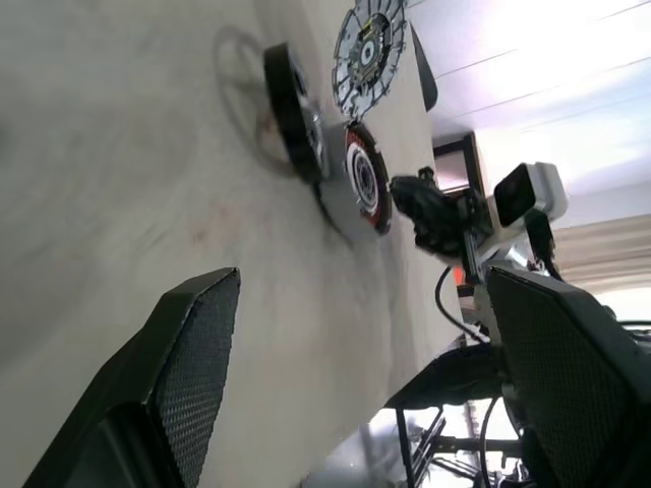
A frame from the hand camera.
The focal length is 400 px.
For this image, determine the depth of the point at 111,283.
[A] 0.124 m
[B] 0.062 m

A

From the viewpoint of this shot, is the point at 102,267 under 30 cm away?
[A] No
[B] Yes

B

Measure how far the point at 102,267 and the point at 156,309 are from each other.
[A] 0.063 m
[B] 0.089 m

A

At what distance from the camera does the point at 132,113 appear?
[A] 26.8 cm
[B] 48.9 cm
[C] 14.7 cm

C

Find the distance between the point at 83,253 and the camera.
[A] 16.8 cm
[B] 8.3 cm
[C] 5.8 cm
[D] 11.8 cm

D

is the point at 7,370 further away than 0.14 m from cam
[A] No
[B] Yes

A

